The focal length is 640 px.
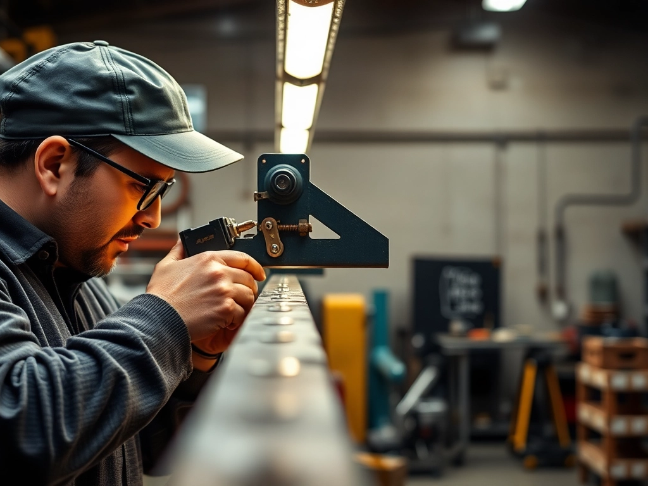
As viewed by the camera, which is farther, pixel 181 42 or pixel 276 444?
pixel 181 42

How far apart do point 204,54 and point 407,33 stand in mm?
1895

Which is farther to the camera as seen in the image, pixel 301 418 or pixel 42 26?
pixel 42 26

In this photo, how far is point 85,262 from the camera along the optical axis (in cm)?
100

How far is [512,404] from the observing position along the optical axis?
19.1ft

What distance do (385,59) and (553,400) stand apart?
329 centimetres

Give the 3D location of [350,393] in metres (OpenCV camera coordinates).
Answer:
(0.20, 1.18, 5.04)

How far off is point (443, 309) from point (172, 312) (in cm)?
485

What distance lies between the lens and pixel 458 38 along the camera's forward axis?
592 cm

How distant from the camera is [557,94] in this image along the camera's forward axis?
6.07 meters

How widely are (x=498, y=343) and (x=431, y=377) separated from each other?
0.56 m

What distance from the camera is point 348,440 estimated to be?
15.4 inches

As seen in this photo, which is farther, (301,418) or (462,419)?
(462,419)

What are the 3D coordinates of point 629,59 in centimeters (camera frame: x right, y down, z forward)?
(284, -170, 610)

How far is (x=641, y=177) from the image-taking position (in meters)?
6.05

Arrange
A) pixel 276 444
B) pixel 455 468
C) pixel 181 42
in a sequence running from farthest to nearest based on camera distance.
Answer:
pixel 181 42 → pixel 455 468 → pixel 276 444

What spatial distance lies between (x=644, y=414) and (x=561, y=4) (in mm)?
3797

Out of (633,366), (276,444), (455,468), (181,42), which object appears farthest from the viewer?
(181,42)

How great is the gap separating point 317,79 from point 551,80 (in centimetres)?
515

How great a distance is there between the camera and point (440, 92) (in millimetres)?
6033

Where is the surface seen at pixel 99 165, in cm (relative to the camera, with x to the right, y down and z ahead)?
(-33, -11, 92)

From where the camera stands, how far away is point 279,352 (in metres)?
0.54

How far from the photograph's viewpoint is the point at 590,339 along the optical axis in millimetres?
4199
